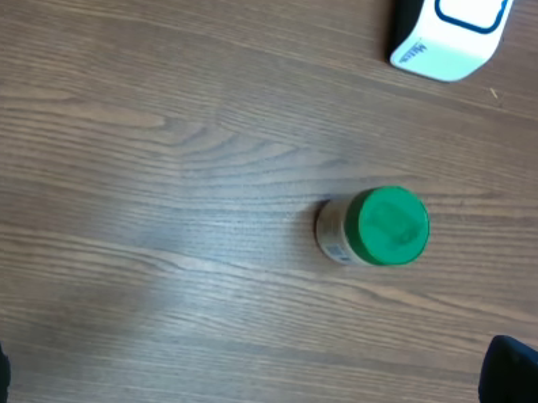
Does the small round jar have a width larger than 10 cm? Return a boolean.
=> False
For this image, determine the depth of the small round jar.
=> About 35.3 cm.
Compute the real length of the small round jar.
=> About 9.7 cm.
